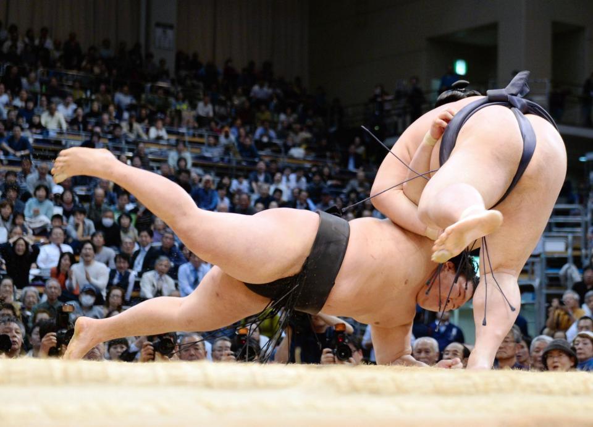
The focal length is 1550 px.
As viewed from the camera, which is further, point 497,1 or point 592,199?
point 497,1

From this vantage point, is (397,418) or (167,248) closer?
(397,418)

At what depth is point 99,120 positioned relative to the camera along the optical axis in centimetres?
1903

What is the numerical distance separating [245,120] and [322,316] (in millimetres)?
18437

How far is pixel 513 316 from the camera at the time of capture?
414 centimetres

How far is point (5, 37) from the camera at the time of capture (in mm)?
22766

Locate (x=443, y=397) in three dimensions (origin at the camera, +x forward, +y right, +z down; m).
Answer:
(2.15, 0.20, 0.26)

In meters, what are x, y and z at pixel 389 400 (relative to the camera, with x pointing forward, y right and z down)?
(2.02, 0.12, 0.24)

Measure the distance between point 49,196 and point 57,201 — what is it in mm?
134

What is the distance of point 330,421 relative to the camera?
1777mm

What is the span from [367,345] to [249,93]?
1784 centimetres

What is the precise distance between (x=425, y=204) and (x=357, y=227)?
70cm

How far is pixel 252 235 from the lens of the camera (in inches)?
162

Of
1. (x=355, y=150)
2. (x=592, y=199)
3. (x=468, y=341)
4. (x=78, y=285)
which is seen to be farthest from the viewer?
(x=355, y=150)

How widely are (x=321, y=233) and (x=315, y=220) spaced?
99 mm

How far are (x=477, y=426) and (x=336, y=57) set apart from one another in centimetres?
3027

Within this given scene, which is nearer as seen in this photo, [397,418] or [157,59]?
[397,418]

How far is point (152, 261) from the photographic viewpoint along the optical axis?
11734mm

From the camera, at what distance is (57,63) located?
2278 centimetres

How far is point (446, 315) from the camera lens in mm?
10961

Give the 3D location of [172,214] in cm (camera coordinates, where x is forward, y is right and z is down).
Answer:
(404, -32, 0)

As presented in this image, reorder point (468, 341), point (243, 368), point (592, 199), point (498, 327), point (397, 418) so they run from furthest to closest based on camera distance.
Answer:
point (592, 199)
point (468, 341)
point (498, 327)
point (243, 368)
point (397, 418)

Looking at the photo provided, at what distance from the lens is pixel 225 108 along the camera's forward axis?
80.5 ft
